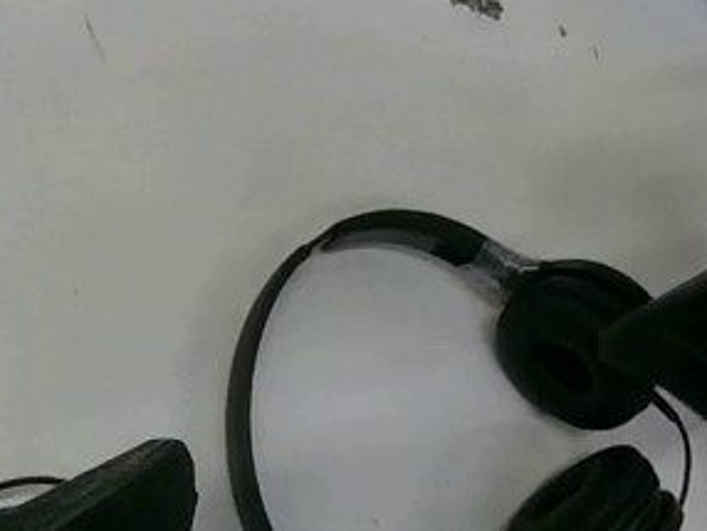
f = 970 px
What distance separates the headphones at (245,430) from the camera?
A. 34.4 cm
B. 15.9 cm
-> A
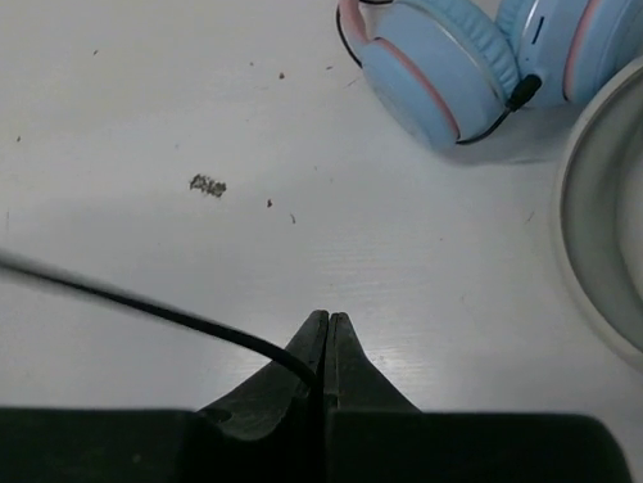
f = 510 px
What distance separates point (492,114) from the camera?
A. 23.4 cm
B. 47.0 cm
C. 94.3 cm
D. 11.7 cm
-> A
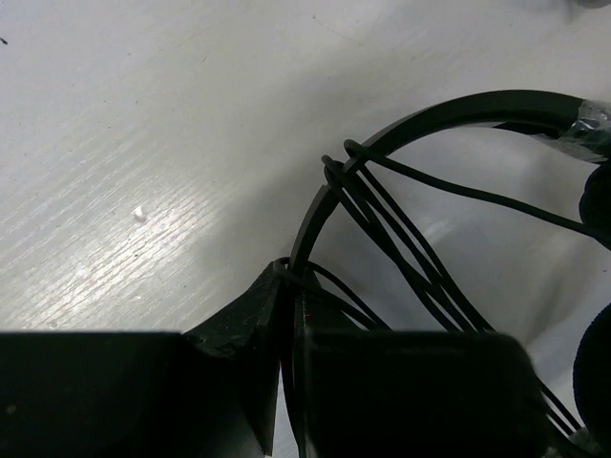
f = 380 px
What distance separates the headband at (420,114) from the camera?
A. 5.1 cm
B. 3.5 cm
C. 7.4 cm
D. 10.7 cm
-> D
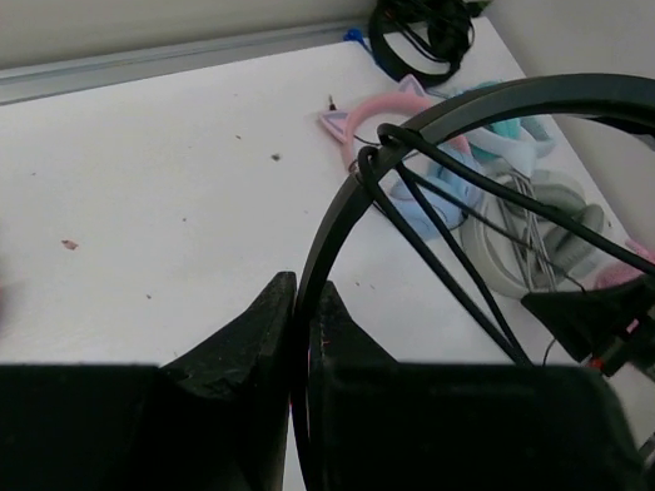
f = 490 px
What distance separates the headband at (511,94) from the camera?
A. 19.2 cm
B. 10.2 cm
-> B
